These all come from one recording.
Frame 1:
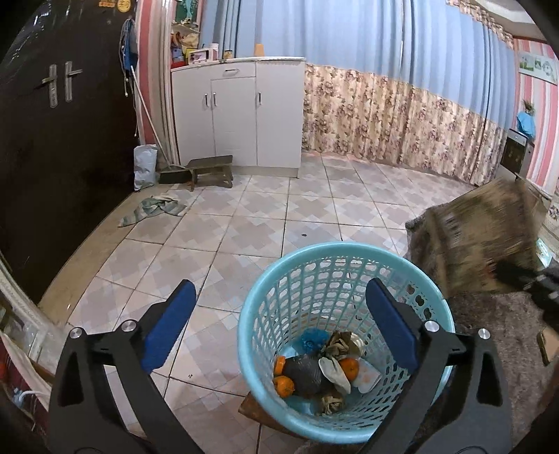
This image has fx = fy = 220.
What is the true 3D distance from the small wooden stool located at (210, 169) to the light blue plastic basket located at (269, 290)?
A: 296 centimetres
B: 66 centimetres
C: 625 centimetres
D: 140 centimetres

D

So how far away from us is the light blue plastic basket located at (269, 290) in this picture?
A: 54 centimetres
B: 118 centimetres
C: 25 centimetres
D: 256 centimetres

C

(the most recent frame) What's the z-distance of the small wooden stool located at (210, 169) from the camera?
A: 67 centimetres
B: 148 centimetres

B

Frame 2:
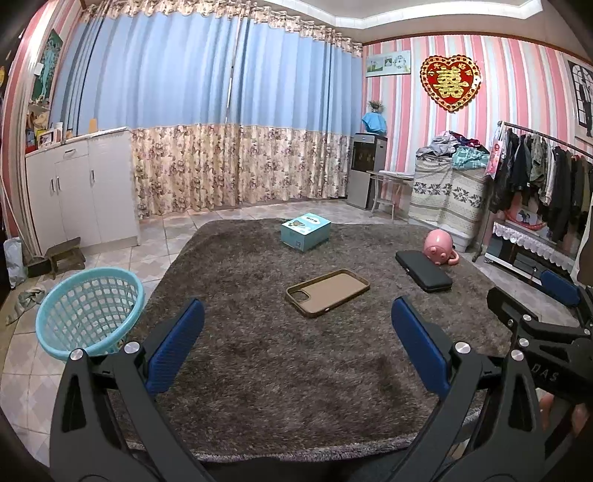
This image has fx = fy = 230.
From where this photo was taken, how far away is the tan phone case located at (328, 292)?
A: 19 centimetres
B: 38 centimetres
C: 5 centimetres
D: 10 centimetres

B

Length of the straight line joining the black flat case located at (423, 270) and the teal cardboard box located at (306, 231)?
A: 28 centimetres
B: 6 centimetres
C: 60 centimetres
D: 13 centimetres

A

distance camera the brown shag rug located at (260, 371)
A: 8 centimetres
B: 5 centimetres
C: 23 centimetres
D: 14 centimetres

C

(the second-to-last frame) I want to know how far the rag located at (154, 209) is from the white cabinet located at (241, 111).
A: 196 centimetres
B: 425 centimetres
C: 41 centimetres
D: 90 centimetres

D

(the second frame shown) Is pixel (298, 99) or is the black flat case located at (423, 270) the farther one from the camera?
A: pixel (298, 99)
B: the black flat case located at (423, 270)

A

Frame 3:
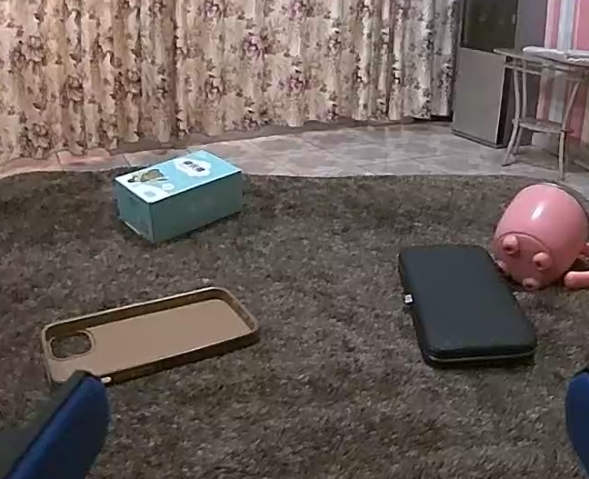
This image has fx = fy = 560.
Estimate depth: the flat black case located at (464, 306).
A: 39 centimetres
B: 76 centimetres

A

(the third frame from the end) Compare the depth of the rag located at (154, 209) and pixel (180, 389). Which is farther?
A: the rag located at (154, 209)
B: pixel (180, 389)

A

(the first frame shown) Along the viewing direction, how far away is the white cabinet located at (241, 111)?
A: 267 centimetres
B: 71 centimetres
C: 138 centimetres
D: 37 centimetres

C

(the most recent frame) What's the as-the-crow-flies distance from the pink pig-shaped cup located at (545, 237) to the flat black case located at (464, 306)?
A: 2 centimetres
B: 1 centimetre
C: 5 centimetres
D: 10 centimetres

D

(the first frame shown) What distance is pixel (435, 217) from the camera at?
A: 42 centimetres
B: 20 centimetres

A

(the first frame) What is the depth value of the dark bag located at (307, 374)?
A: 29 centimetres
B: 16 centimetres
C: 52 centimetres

A

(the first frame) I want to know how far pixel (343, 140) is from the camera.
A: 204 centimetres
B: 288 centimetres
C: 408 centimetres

A

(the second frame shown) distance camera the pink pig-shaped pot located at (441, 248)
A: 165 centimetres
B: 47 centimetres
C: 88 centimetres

B

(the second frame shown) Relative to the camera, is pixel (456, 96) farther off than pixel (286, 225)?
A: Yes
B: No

A

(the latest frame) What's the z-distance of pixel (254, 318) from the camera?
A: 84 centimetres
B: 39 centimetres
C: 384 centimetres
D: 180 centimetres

B

